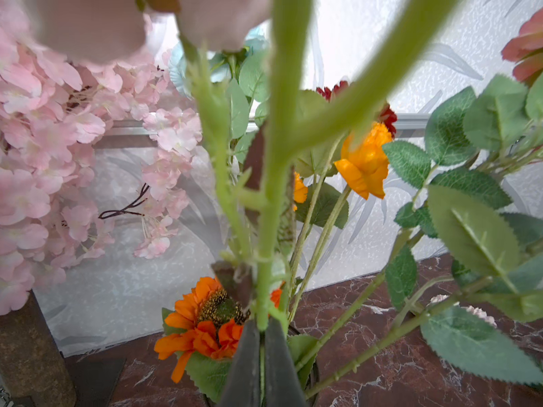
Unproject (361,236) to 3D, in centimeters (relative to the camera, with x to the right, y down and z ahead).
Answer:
(24.3, 8.5, 62.8)

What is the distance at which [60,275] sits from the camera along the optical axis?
0.24 m

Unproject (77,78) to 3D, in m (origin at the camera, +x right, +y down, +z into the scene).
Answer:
(-0.181, -0.109, 0.205)

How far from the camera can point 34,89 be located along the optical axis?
0.18 metres

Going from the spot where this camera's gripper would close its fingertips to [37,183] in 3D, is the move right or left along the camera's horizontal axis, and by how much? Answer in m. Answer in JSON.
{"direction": "left", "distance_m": 0.203}

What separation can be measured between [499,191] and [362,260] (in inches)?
21.37

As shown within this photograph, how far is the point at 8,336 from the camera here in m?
0.25

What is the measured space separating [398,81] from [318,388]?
0.21m

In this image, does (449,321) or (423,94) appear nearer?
(449,321)

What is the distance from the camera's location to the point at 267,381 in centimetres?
6.4

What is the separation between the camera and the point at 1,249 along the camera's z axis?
17.9cm

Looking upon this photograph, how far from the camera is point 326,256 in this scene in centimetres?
60.2

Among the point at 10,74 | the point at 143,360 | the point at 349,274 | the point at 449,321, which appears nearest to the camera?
the point at 449,321

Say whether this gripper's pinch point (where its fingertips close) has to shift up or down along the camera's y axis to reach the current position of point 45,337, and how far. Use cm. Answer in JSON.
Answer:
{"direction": "down", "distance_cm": 11.3}

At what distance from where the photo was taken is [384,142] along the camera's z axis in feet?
0.64

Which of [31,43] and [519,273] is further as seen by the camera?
[31,43]

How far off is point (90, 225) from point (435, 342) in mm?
364

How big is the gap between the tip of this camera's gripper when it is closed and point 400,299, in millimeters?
90

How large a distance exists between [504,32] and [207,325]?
2.819 ft

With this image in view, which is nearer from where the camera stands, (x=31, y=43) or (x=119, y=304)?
(x=31, y=43)

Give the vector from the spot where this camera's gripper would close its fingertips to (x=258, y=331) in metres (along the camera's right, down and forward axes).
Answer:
(-0.002, -0.006, -0.011)

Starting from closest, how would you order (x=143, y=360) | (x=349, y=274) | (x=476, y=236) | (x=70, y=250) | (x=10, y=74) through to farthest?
1. (x=476, y=236)
2. (x=10, y=74)
3. (x=70, y=250)
4. (x=143, y=360)
5. (x=349, y=274)

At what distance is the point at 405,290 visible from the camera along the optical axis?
0.14 m

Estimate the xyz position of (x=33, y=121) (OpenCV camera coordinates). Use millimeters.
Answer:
(-193, -63, 177)

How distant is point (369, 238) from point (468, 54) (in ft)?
1.54

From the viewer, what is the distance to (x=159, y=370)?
39.3cm

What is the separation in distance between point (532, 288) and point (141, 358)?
52.2 centimetres
